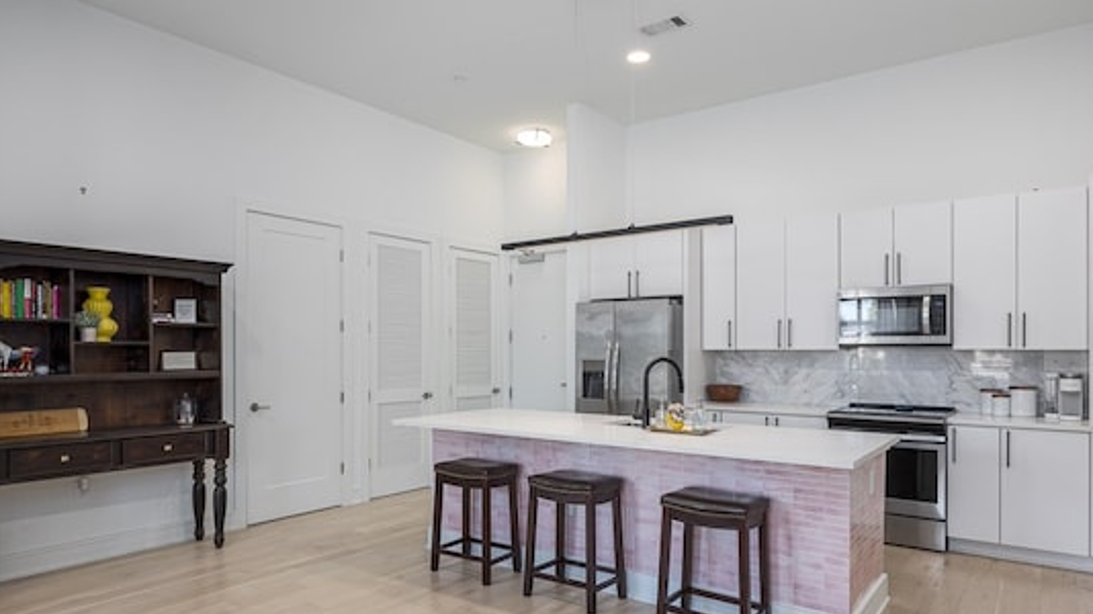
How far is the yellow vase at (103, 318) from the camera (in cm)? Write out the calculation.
Endpoints: (95, 285), (104, 342)
Physical size ≈ 34.4 cm
Size in the image = √((104 - 95)² + (342 - 285)²) = 58 px
Focal length ≈ 710 px
Depth = focal length · physical size / size in the image = 710 · 34.4 / 58 = 421.1 cm
